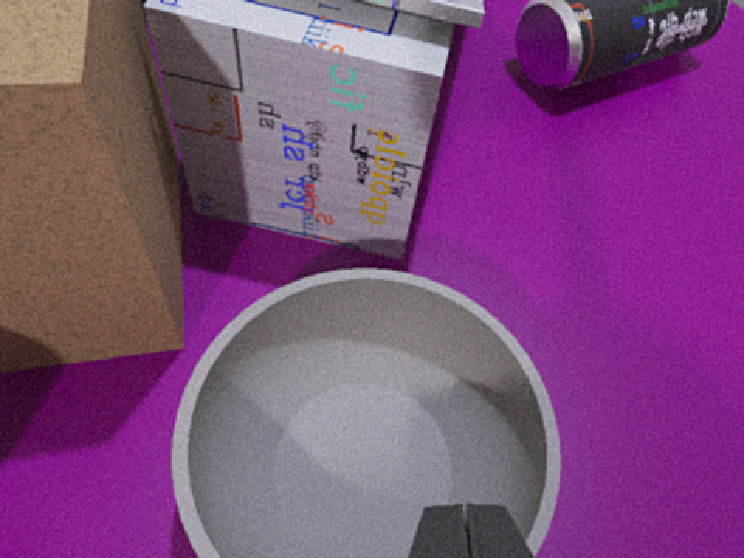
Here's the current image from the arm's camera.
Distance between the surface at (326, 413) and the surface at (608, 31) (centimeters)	25 cm
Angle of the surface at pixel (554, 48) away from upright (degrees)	0 degrees
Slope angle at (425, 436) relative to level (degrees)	0 degrees
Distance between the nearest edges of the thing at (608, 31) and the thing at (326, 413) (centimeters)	18 cm
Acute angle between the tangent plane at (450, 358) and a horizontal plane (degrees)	58 degrees
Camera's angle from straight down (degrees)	34 degrees
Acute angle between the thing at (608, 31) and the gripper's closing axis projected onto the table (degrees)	31 degrees
